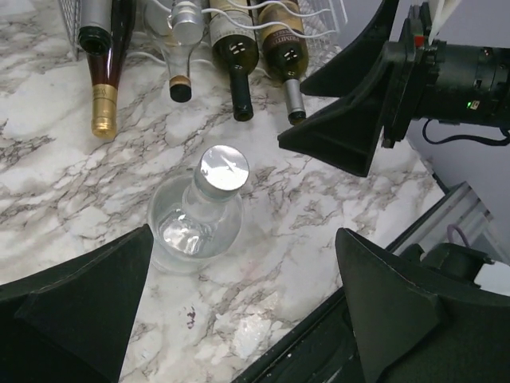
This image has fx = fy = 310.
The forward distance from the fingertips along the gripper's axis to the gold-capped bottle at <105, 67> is 30.1 cm.
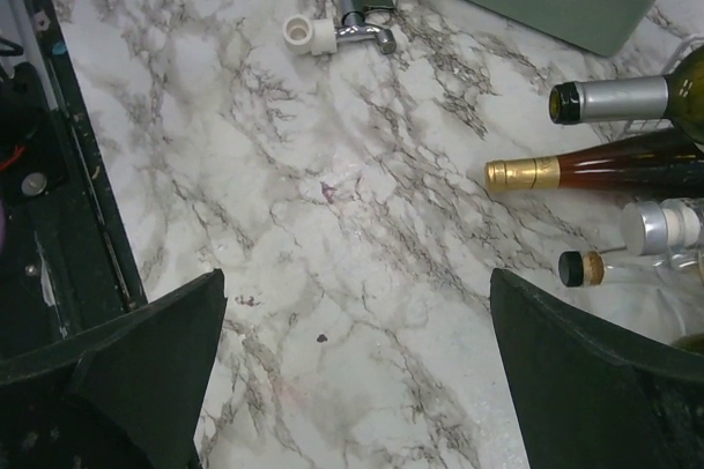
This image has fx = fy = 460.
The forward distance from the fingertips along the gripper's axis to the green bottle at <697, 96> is 16.3 cm.
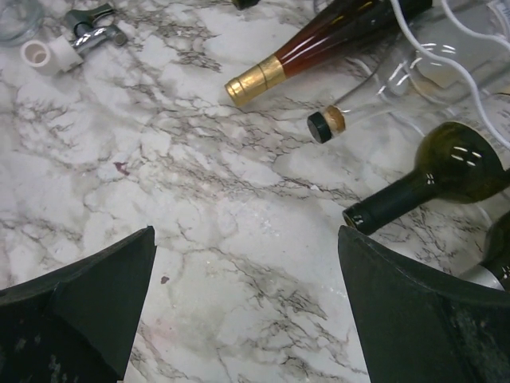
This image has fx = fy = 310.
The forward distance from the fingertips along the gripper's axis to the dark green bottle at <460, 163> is 9.8 cm.
